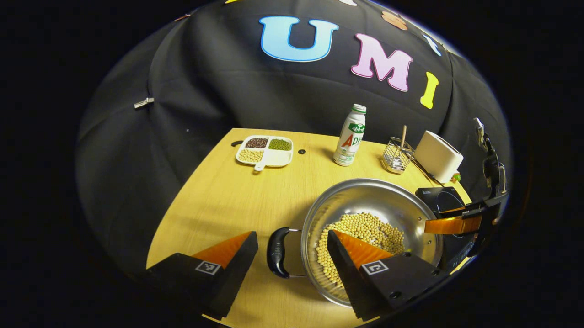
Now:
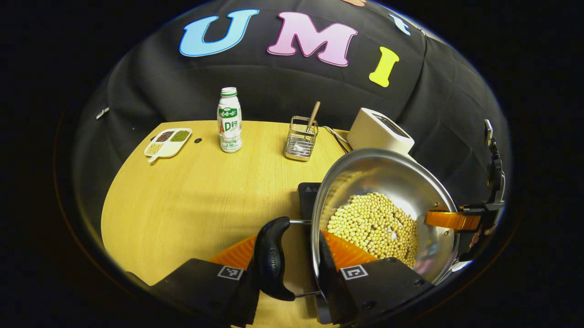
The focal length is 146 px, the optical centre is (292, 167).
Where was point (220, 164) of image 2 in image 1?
[344, 176]
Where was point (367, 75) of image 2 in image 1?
[419, 98]
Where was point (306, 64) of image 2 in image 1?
[380, 87]
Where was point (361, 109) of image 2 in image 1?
[426, 132]
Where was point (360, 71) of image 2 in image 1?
[414, 96]
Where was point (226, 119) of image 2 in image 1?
[357, 134]
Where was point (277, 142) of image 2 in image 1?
[373, 158]
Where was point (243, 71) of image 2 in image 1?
[327, 86]
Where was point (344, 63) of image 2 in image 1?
[405, 88]
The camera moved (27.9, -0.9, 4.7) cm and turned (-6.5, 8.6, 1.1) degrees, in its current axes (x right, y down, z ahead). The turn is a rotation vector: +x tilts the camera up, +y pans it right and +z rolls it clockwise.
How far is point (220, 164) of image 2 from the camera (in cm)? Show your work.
Match in image 1: (344, 176)
Lens distortion: too large to triangulate
Depth by eye ≈ 36.0 cm
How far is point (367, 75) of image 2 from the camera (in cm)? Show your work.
Match in image 1: (419, 98)
Lens distortion: too large to triangulate
Depth by eye ≈ 50.5 cm
